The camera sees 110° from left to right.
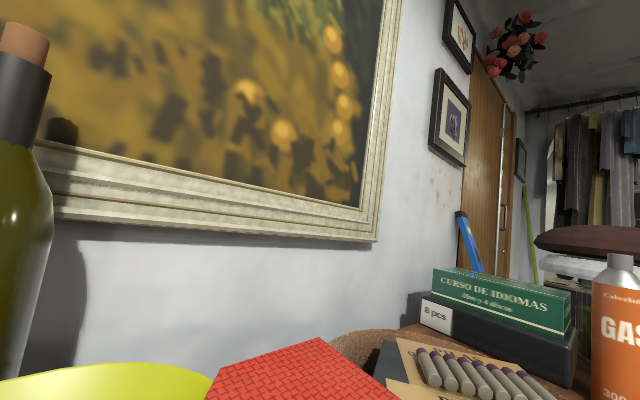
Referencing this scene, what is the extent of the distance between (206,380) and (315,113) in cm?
40.4

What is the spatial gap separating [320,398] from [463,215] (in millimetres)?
928

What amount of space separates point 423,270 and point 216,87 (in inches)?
29.99

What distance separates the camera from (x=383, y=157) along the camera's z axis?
0.556m

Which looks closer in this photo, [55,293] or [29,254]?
[29,254]

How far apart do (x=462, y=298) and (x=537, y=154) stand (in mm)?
1891

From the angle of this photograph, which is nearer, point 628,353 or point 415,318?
point 628,353

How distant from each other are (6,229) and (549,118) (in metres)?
2.560

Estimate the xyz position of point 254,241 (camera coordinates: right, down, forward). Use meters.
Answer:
(-0.110, 0.069, 0.376)

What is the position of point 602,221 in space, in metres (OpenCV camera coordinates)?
(1.676, 0.128, 1.333)

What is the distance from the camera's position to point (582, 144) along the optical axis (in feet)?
4.614

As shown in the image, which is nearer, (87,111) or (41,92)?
(41,92)

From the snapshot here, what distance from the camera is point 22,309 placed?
161 millimetres

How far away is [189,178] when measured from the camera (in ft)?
0.955

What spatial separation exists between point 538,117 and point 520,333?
2077 mm

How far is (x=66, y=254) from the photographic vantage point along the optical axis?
0.796 feet

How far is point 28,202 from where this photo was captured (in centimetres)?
15.9

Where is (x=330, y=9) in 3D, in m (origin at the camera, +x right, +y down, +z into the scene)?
(0.021, -0.382, 0.450)

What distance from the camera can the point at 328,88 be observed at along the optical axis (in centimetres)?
44.9

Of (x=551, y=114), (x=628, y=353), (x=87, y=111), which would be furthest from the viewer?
(x=551, y=114)

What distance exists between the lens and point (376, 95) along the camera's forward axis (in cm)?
53.0

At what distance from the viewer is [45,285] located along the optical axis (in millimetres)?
234

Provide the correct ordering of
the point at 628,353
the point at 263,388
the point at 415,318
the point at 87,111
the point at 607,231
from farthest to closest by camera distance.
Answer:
the point at 415,318
the point at 607,231
the point at 628,353
the point at 87,111
the point at 263,388
